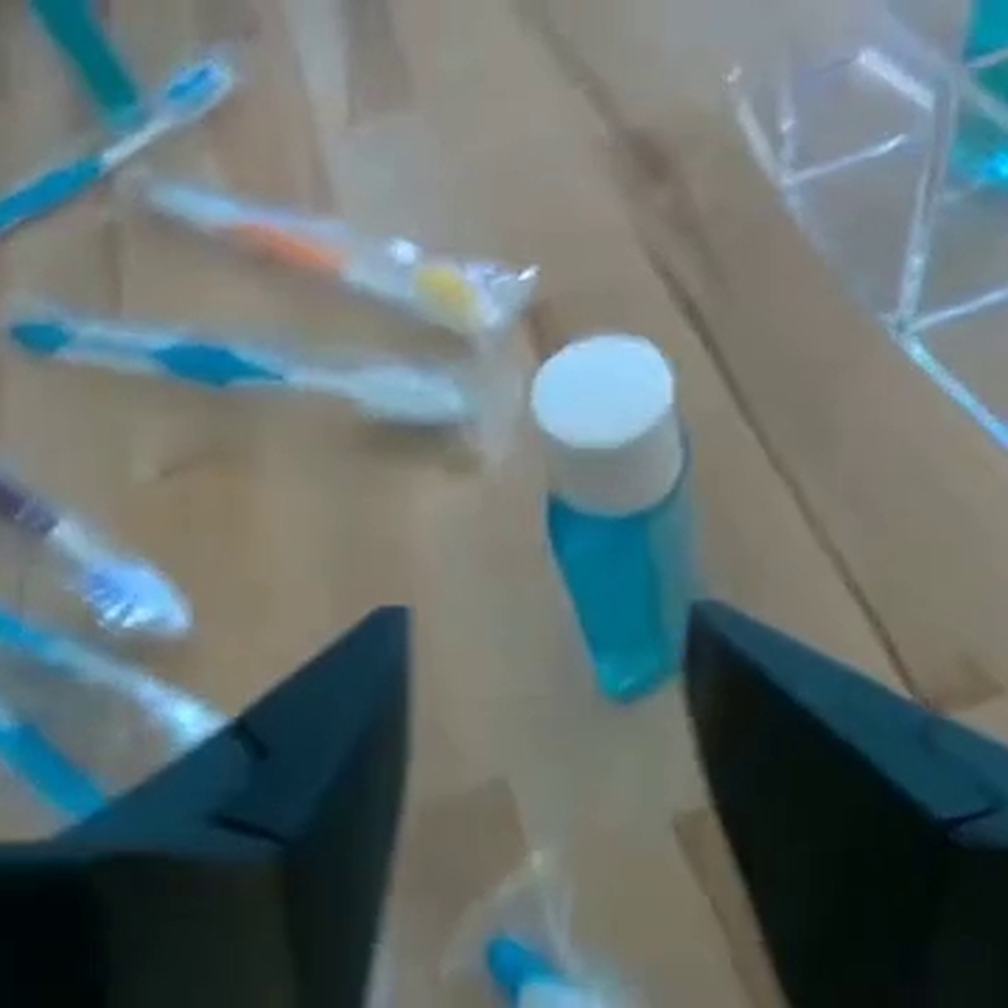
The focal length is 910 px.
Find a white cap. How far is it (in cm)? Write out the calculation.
Pixel: (606, 387)
Edge pixels: (594, 336), (620, 513)
Span in the image = √((620 − 594)² + (513 − 336)²) = 179 px
Real span ≈ 2.8 cm
Depth = focal length × real span ÷ span in the image = 910 × 2.8 ÷ 179 = 14.2 cm
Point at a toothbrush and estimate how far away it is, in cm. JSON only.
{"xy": [200, 85], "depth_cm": 38.2}
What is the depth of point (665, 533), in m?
0.16
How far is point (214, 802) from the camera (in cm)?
6.1
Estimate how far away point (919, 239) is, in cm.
25.5
